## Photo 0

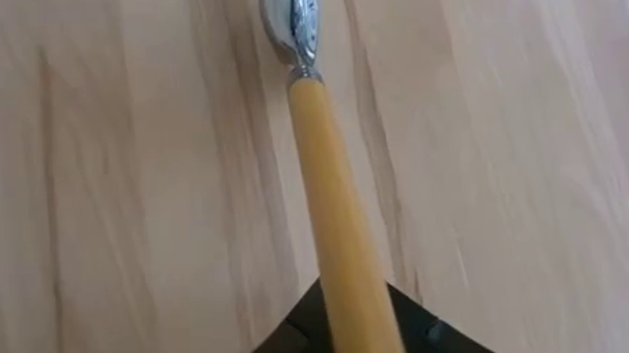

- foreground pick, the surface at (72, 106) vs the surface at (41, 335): surface at (41, 335)
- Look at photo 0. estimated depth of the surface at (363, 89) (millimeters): 179
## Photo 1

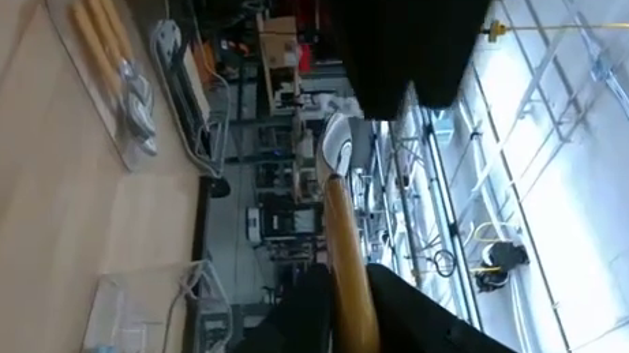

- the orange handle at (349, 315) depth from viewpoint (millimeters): 87
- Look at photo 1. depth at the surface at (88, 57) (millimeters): 425
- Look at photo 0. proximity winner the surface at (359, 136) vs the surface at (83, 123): surface at (83, 123)
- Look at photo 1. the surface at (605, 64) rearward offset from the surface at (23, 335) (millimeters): 2805
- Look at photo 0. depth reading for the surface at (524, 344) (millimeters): 173
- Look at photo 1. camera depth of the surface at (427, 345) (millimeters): 64
